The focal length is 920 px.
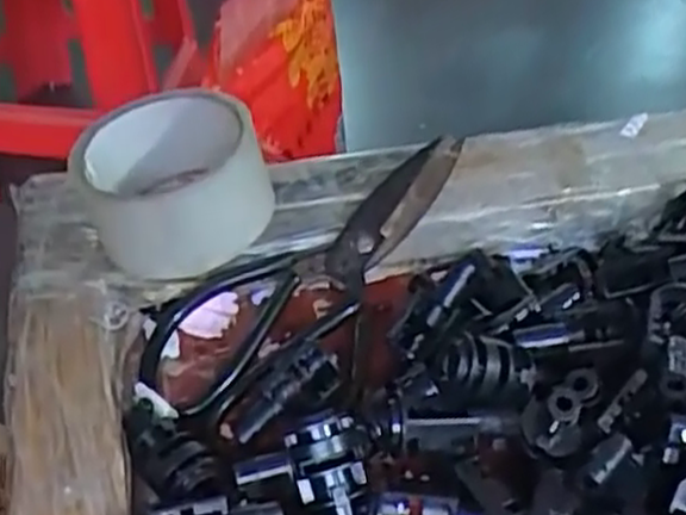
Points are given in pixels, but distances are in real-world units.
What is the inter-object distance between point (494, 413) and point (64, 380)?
0.180m

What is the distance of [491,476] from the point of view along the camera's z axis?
0.375 meters

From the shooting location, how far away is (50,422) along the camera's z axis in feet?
1.232

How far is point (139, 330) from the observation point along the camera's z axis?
1.420 feet

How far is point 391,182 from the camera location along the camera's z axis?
0.467m

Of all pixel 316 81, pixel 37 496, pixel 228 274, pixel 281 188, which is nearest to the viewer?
pixel 37 496

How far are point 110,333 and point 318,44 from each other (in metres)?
0.471

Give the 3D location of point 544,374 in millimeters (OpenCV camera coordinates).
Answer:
(82, 48, 378)

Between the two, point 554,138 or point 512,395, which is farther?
point 554,138

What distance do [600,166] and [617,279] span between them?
0.332 ft

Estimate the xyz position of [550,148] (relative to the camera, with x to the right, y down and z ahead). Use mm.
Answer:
(115, -60, 512)

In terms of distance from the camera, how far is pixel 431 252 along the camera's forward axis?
473 mm

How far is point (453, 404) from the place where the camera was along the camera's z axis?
0.358 m

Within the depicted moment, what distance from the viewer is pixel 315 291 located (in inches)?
18.37

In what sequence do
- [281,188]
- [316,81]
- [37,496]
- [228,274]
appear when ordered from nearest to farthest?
[37,496] → [228,274] → [281,188] → [316,81]

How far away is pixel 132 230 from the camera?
48.7 centimetres

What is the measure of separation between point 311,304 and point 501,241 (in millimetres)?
103

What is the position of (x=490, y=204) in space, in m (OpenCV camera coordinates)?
(0.074, -0.027, 0.467)

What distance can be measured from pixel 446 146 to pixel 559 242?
0.253 ft

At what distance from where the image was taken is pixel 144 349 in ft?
1.383

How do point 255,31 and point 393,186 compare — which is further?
point 255,31

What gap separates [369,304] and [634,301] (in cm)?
12.8
